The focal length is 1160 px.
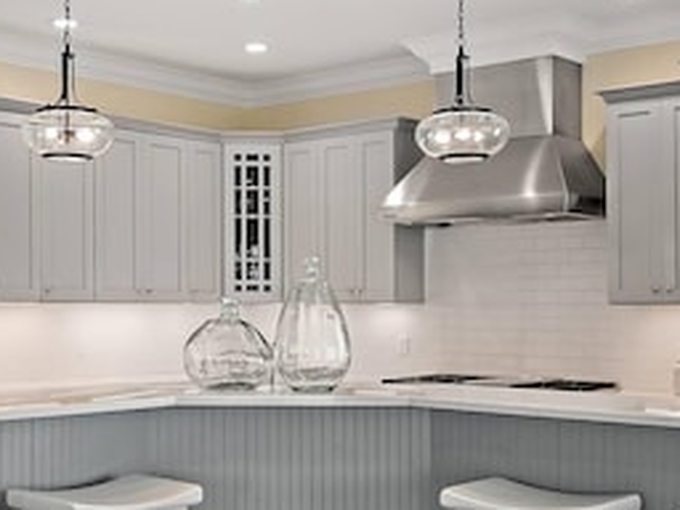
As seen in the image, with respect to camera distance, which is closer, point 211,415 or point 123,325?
point 211,415

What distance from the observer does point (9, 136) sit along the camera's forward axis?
6.08 metres

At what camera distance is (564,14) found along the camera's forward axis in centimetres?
606

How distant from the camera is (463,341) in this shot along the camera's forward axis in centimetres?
694

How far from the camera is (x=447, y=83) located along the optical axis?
663cm

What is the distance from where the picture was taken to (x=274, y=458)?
3.85 meters

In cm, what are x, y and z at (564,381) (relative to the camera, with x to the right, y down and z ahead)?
(122, 69, 637)

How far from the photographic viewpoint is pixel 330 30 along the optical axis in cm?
644

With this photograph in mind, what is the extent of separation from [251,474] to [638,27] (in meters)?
3.59

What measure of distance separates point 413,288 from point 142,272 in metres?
1.63

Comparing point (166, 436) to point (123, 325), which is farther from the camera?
point (123, 325)

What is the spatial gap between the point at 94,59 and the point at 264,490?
379 centimetres

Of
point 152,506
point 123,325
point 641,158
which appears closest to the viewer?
point 152,506

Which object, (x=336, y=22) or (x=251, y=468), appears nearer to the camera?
(x=251, y=468)

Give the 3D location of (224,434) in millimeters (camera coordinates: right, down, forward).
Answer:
(-391, 606, 3859)

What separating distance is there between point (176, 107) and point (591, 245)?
110 inches

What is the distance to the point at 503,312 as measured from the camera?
678 cm

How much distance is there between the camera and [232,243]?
7316 mm

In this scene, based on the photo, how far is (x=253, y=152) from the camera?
7375mm

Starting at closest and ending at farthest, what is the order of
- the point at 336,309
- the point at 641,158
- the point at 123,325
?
the point at 336,309
the point at 641,158
the point at 123,325

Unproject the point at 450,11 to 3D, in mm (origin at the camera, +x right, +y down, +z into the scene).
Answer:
(557, -1240, 6070)

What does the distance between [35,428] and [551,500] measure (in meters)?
1.58

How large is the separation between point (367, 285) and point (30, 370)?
2.07 m
